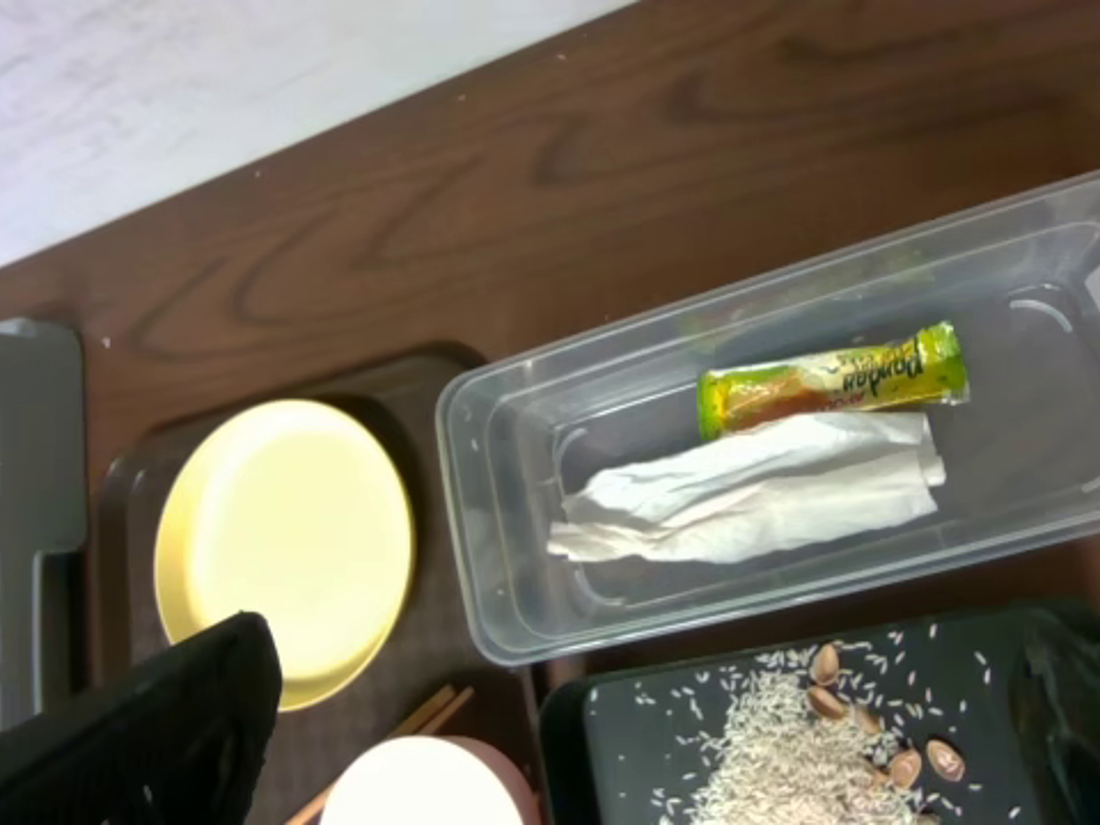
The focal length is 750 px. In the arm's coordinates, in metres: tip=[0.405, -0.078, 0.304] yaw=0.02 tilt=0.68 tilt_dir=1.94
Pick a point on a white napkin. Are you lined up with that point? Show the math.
White napkin: at (821, 477)
Spot straight below the gripper: (793, 593)
Offset right in the image ≈ 0.016 m
Offset up in the image ≈ 0.055 m
Image right, in the arm's axes = (cos(yaw), sin(yaw)) = (cos(0.02), sin(0.02)) = (1.000, 0.020)
Image up, in the arm's axes = (-sin(yaw), cos(yaw)) = (-0.020, 1.000)
Move = offset right * image right + offset up * image up = 0.016 * (1.000, 0.020) + 0.055 * (-0.020, 1.000) = (0.015, 0.055) m
Target = tip + move = (0.405, -0.078) + (0.015, 0.055) = (0.420, -0.023) m
Length of the move = sqrt(0.015^2 + 0.055^2) = 0.057 m
Lined up (within 0.02 m)? 0.057 >= 0.02, so no
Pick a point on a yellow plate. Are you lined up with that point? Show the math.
Yellow plate: at (287, 516)
Spot straight below the gripper: (793, 593)
Offset right in the image ≈ -0.316 m
Offset up in the image ≈ 0.041 m
Image right, in the arm's axes = (cos(yaw), sin(yaw)) = (cos(0.02), sin(0.02)) = (1.000, 0.020)
Image up, in the arm's axes = (-sin(yaw), cos(yaw)) = (-0.020, 1.000)
Move = offset right * image right + offset up * image up = -0.316 * (1.000, 0.020) + 0.041 * (-0.020, 1.000) = (-0.317, 0.035) m
Target = tip + move = (0.405, -0.078) + (-0.317, 0.035) = (0.088, -0.043) m
Length of the move = sqrt((-0.317)^2 + 0.035^2) = 0.319 m
Lined up (within 0.02 m)? 0.319 >= 0.02, so no
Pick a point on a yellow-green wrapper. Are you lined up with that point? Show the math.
Yellow-green wrapper: at (899, 374)
Spot straight below the gripper: (793, 593)
Offset right in the image ≈ 0.056 m
Offset up in the image ≈ 0.105 m
Image right, in the arm's axes = (cos(yaw), sin(yaw)) = (cos(0.02), sin(0.02)) = (1.000, 0.020)
Image up, in the arm's axes = (-sin(yaw), cos(yaw)) = (-0.020, 1.000)
Move = offset right * image right + offset up * image up = 0.056 * (1.000, 0.020) + 0.105 * (-0.020, 1.000) = (0.054, 0.106) m
Target = tip + move = (0.405, -0.078) + (0.054, 0.106) = (0.459, 0.028) m
Length of the move = sqrt(0.054^2 + 0.106^2) = 0.119 m
Lined up (within 0.02 m)? 0.119 >= 0.02, so no
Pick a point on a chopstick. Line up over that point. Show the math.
Chopstick: at (445, 702)
Spot straight below the gripper: (793, 593)
Offset right in the image ≈ -0.197 m
Offset up in the image ≈ -0.065 m
Image right, in the arm's axes = (cos(yaw), sin(yaw)) = (cos(0.02), sin(0.02)) = (1.000, 0.020)
Image up, in the arm's axes = (-sin(yaw), cos(yaw)) = (-0.020, 1.000)
Move = offset right * image right + offset up * image up = -0.197 * (1.000, 0.020) + (-0.065) * (-0.020, 1.000) = (-0.196, -0.069) m
Target = tip + move = (0.405, -0.078) + (-0.196, -0.069) = (0.209, -0.147) m
Length of the move = sqrt((-0.196)^2 + (-0.069)^2) = 0.208 m
Lined up to begin with (within 0.02 m)? 0.208 >= 0.02, so no
